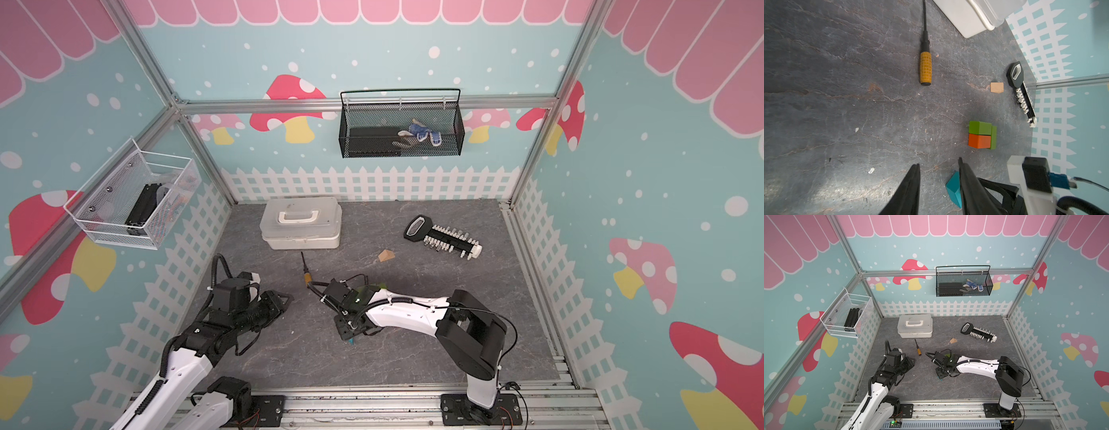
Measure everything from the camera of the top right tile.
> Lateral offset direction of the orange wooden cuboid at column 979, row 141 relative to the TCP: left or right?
right
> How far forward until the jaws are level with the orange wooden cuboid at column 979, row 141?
0.161 meters
